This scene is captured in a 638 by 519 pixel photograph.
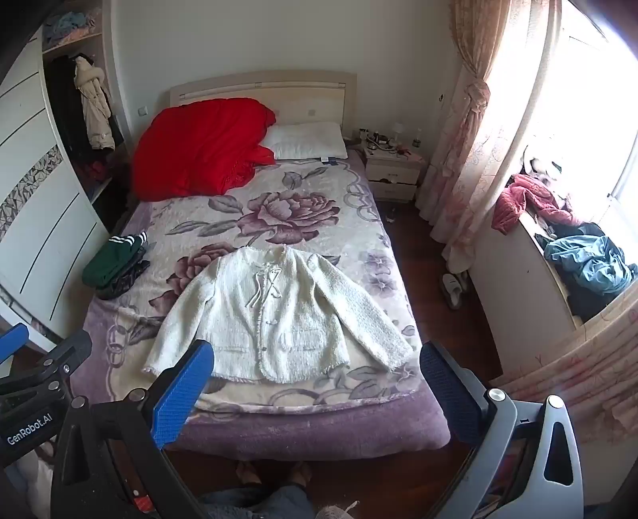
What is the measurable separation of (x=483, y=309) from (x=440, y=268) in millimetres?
426

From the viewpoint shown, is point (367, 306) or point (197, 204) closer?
point (367, 306)

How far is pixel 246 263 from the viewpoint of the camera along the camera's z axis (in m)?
0.954

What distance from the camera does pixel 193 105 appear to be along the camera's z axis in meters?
1.240

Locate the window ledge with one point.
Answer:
(555, 283)

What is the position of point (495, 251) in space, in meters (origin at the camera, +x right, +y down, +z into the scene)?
(1.103, -0.121, 1.196)

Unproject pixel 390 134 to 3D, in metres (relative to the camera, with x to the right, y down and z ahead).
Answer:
(0.638, -1.153, 1.761)

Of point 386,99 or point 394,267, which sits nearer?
point 394,267

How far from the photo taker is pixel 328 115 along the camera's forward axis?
5.187 feet

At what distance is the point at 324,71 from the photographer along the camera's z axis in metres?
1.319

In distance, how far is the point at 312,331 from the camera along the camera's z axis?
0.803m

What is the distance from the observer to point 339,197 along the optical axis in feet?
4.207

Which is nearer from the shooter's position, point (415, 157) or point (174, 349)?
point (174, 349)

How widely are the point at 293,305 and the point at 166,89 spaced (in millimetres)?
2024

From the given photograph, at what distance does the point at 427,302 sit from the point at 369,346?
820 millimetres

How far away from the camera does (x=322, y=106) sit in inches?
60.04

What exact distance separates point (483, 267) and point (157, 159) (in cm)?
219.0

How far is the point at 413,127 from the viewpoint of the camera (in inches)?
66.74
